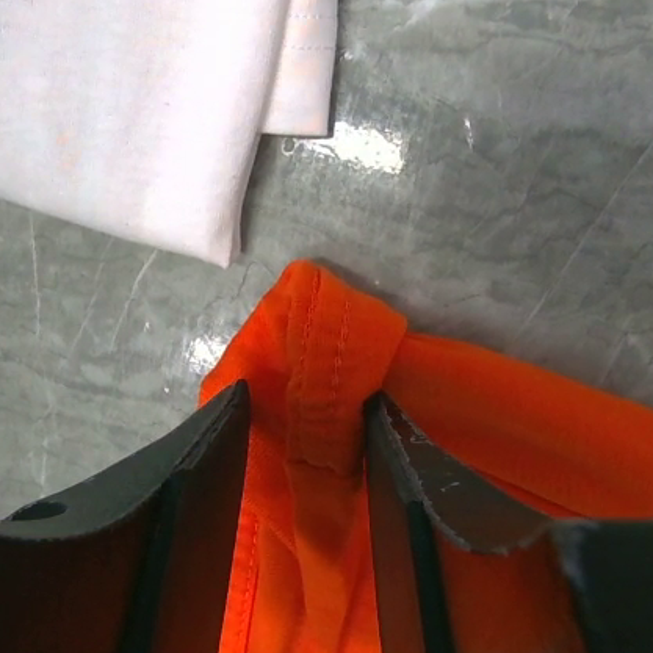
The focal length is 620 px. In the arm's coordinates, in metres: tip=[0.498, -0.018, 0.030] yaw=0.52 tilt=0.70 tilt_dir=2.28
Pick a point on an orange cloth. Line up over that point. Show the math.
Orange cloth: pixel (573, 450)
Going straight down, the gripper lands at: (305, 402)
Gap right in the picture ≈ 0.063 m
Gap up in the picture ≈ -0.008 m
Picture right, in the arm's axes = (cos(yaw), sin(yaw)) = (cos(0.52), sin(0.52)) = (0.868, 0.497)
Picture up, in the arm's axes = (-sin(yaw), cos(yaw)) = (-0.497, 0.868)
Move = gap right × picture right + gap up × picture up = 0.063 × (0.868, 0.497) + (-0.008) × (-0.497, 0.868) = (0.059, 0.024) m
Target = tip + move = (0.498, -0.018) + (0.059, 0.024) = (0.557, 0.006) m
Distance to move = √(0.059² + 0.024²) = 0.064 m
Already lined up (within 0.02 m)? 0.064 ≥ 0.02, so no
